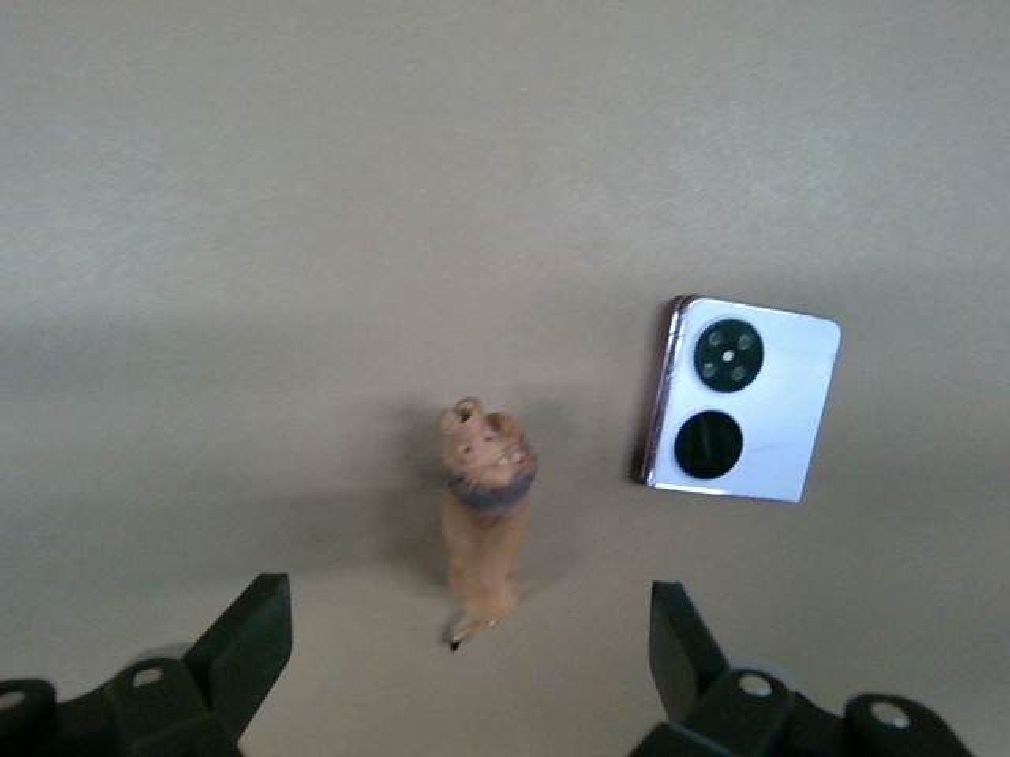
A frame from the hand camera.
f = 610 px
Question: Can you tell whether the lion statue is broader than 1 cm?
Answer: Yes.

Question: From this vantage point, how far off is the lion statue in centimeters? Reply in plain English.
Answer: It's roughly 21.0 cm from the lens.

